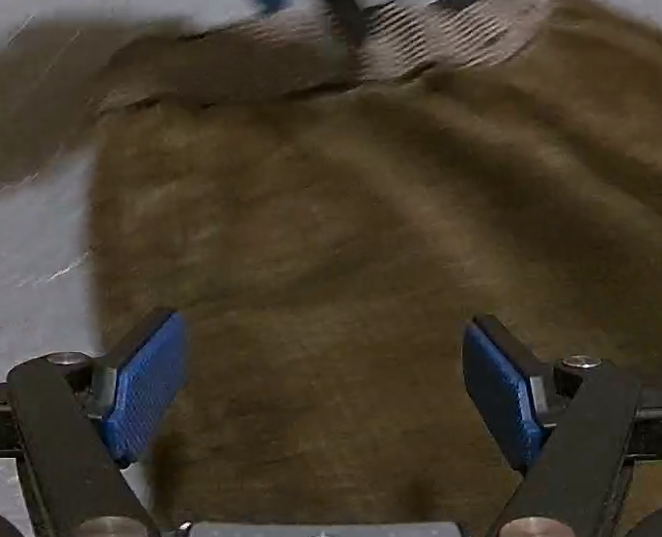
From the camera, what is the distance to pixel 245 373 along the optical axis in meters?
0.252

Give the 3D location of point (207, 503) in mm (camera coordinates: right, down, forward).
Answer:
(-39, 76, 222)

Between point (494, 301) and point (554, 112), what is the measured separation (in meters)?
0.134

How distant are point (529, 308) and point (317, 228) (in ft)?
0.299

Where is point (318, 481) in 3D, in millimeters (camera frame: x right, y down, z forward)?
(-4, 70, 230)

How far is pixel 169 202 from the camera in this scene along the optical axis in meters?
0.301

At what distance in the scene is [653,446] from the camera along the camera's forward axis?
0.090 meters

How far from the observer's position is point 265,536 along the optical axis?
2.48 inches

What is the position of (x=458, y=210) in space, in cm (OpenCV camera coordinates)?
(5.4, -2.4, 30.1)

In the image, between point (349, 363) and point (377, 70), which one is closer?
point (349, 363)

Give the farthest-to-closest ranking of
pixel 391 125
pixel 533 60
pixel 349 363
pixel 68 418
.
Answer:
1. pixel 533 60
2. pixel 391 125
3. pixel 349 363
4. pixel 68 418

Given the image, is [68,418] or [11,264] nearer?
[68,418]

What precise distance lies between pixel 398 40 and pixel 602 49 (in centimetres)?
14.3

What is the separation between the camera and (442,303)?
27.4cm

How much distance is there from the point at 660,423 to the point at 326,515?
0.152m

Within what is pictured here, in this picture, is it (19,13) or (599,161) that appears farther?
(19,13)

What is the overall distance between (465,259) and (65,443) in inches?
8.87

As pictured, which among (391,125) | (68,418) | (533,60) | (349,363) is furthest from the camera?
(533,60)

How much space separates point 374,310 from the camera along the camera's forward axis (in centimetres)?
27.2

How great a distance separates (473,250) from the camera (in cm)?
28.9

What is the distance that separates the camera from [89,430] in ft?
0.264

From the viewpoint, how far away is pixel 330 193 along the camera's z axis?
1.009ft

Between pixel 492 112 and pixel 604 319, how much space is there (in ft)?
0.411
